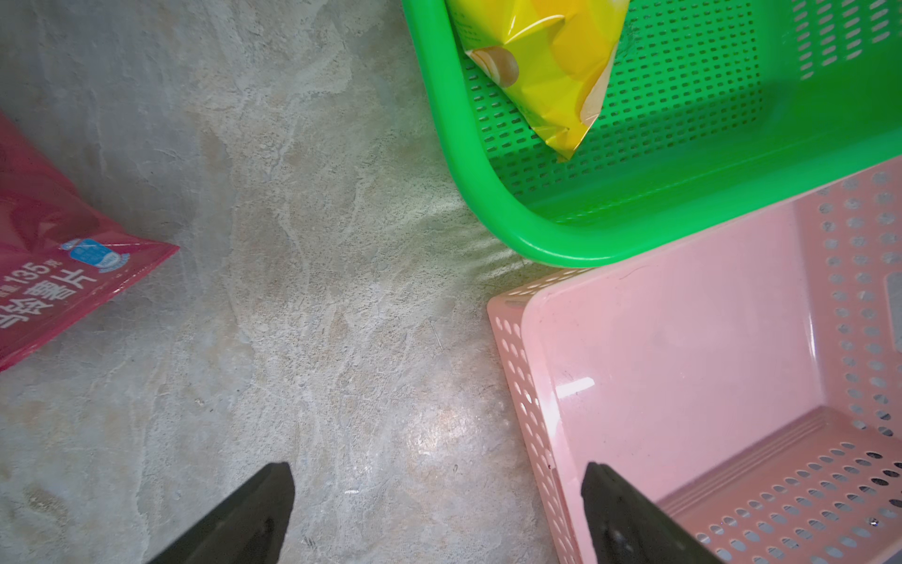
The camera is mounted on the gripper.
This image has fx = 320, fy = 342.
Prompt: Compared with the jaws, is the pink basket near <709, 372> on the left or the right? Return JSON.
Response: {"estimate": "right"}

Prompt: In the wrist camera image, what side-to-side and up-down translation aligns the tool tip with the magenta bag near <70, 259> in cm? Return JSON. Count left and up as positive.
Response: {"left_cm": 15.5, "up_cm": 4.1}

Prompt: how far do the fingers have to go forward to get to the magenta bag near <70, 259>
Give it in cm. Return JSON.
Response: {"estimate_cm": 6.2}

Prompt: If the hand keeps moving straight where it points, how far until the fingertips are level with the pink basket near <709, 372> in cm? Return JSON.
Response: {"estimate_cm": 15.3}

